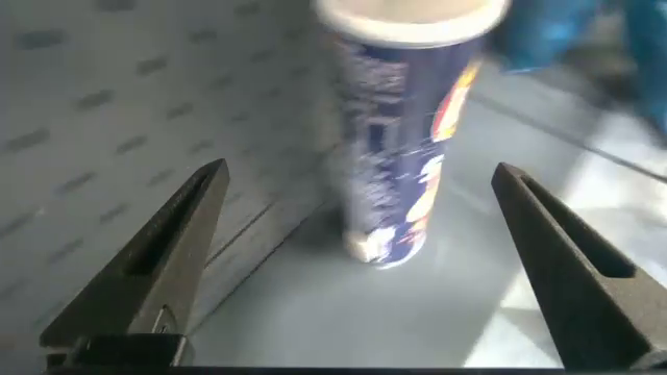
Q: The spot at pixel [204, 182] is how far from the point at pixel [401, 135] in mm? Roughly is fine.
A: 87 millimetres.
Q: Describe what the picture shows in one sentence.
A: A gripper's two dark fingers are open in front of a blue cylindrical container with a pale lid, which stands on a grey surface beside a panel with rows of slots.
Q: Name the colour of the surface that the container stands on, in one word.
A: Grey
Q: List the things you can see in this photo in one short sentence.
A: A dark blue cylindrical container with a pale lid, two gripper fingers, a grey perforated panel, and some blurry blue objects are in view.
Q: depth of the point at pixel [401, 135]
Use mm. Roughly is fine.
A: 154 millimetres.
